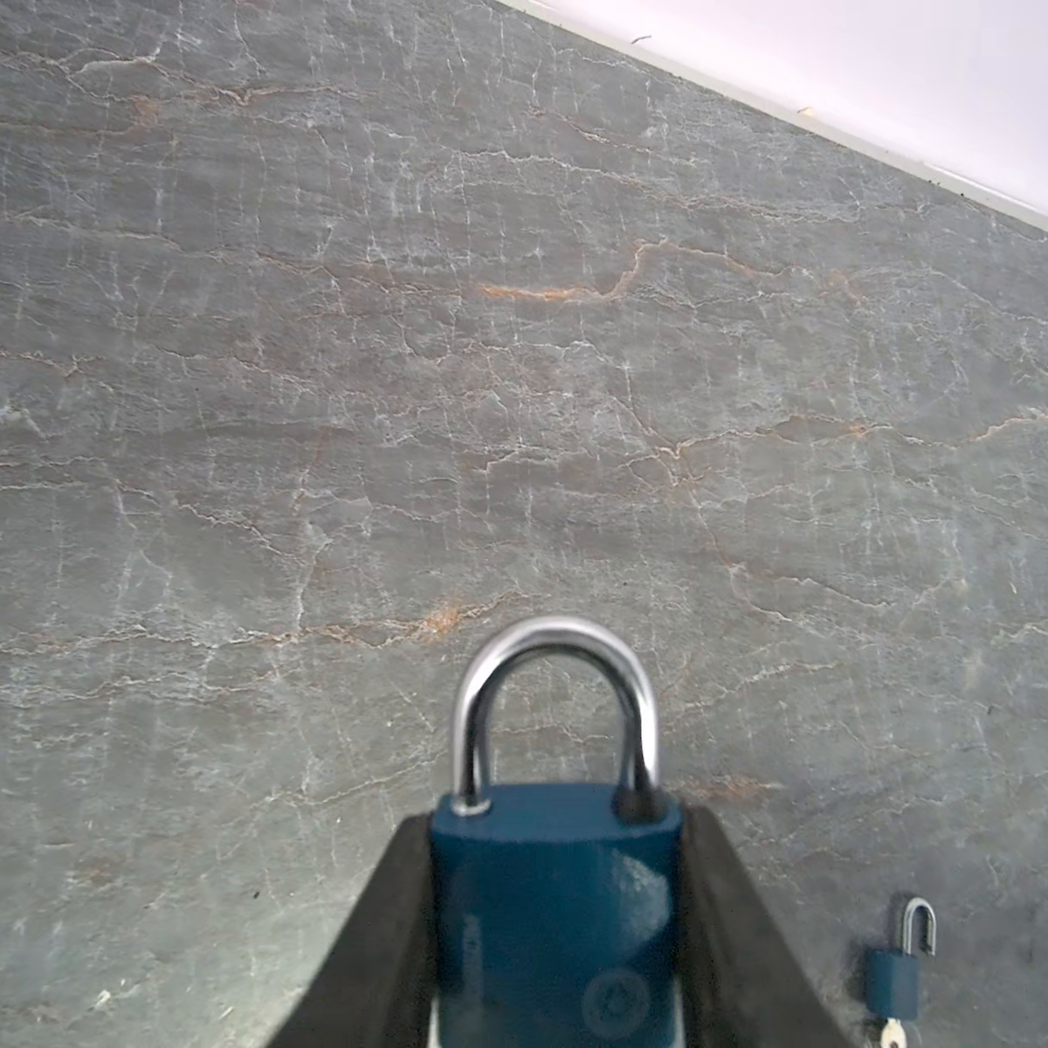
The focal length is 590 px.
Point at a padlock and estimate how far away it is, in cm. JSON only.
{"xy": [553, 857], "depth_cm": 7.9}
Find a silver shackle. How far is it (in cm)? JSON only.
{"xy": [559, 635], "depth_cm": 8.6}
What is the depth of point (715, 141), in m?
0.389
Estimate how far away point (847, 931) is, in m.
0.286
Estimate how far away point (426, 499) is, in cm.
28.6
